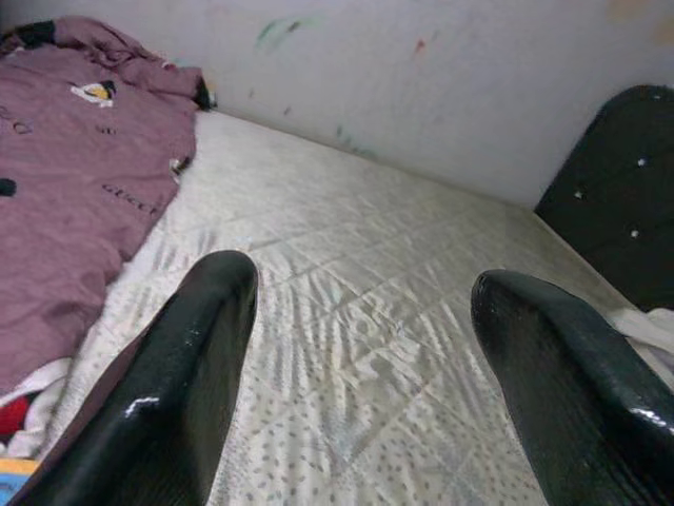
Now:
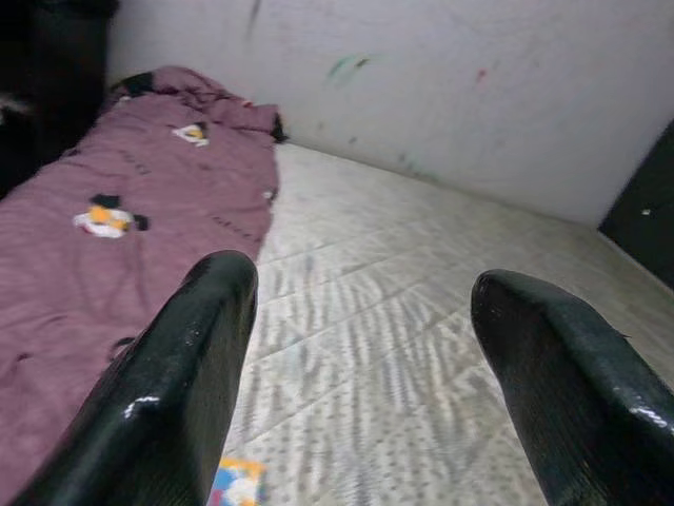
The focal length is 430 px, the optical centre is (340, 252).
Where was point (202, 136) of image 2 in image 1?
[107, 96]
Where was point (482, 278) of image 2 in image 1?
on the gripper
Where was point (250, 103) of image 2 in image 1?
[172, 65]
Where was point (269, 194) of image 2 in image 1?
[176, 162]
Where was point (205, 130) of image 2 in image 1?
[113, 90]
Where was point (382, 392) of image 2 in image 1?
[271, 377]
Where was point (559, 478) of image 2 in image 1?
on the gripper
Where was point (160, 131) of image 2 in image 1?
[55, 87]
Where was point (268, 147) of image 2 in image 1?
[185, 112]
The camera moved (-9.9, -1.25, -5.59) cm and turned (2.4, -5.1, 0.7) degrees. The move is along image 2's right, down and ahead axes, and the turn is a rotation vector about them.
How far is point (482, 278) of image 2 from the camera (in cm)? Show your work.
Match in image 1: it moves with the camera, so can't triangulate
Depth ≈ 10.0 cm
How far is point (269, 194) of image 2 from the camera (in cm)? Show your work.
Match in image 1: (176, 162)
Lens distortion: small
Corrected for the turn = (176, 162) rotated by (-2.4, 5.1, -0.7) degrees = (219, 185)
Shift in x = 219 - 269 = -50 px
Pixels from centre = 219 - 340 = -121 px
Depth = (focal length * move right - pixels from centre * move ahead) / shift = (430 * (-9.9) - (-121) * (-5.59)) / (-50) = (-4257 - 676.39) / (-50) = -4933.39 / (-50) = 98.7 cm
